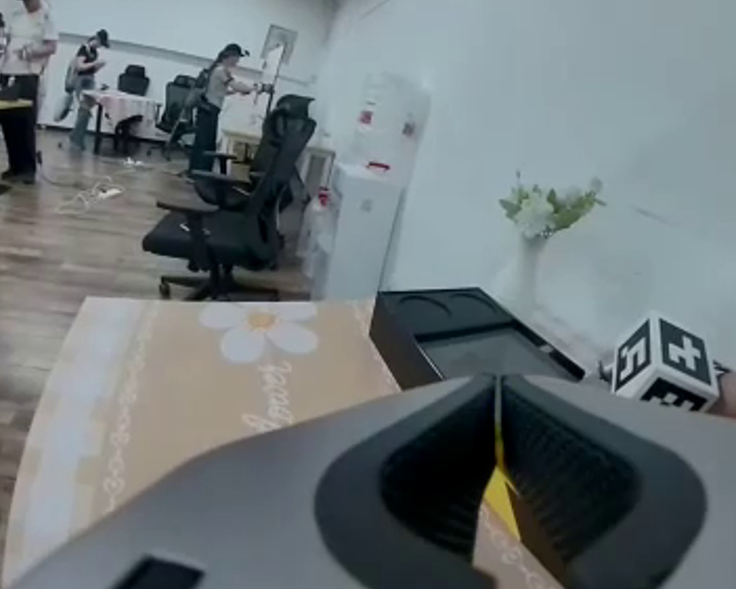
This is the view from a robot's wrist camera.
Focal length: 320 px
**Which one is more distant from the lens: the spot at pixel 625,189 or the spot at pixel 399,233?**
spot at pixel 399,233

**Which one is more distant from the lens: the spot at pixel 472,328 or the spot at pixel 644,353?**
spot at pixel 472,328

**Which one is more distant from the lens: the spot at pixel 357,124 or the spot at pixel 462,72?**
spot at pixel 357,124

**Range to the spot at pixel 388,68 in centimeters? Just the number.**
179

